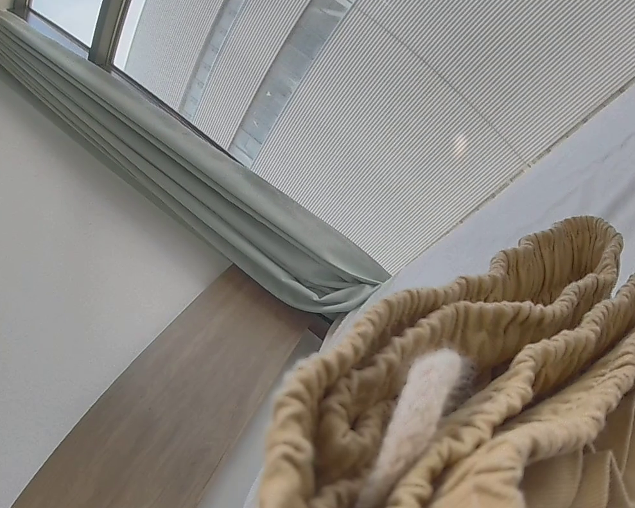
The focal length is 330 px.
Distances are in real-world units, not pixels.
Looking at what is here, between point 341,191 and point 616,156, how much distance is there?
0.85m

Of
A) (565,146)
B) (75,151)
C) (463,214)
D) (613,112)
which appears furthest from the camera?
(75,151)

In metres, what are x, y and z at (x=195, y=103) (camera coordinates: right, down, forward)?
(-0.481, -0.606, 1.273)

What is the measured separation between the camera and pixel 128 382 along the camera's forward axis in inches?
33.09

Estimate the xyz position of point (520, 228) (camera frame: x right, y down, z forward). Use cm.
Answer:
(40.0, -6.3, 60.3)

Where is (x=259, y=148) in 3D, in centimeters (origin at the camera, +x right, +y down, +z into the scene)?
(-21.8, -39.8, 124.7)

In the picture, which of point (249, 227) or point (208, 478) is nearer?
point (208, 478)

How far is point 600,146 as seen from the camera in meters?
0.55

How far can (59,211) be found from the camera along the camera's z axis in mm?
1135

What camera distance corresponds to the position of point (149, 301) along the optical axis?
1096 mm

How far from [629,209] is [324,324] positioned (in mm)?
1127

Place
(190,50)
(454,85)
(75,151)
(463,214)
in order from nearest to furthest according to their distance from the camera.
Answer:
(454,85), (463,214), (190,50), (75,151)

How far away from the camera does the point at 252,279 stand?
1315mm

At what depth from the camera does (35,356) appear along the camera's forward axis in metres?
0.78

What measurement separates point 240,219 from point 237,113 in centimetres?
39.9

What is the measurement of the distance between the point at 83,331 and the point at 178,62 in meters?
1.05

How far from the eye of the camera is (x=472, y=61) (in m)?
0.85

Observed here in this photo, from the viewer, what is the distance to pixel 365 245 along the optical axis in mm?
1246

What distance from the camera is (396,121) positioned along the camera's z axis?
3.341 ft

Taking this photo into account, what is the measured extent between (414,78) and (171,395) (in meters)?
1.17

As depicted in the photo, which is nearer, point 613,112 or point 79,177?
point 613,112

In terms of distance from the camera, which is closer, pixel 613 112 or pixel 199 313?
pixel 613 112

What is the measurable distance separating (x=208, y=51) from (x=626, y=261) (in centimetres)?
137.5
